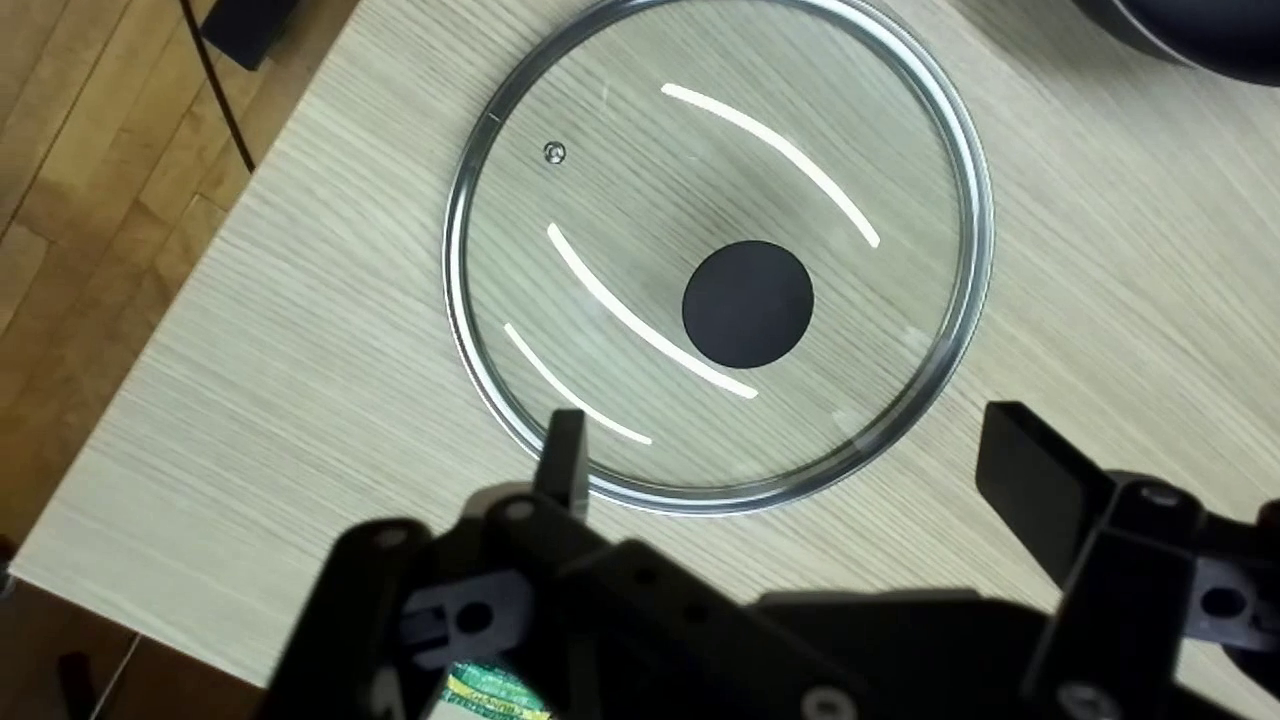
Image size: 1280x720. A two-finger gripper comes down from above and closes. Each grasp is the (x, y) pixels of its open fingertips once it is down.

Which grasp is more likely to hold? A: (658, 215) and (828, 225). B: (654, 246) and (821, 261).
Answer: B

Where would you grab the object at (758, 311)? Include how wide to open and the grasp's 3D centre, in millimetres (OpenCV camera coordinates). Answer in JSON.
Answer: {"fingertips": [[668, 341], [802, 234]], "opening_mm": 79, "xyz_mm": [41, -34, 341]}

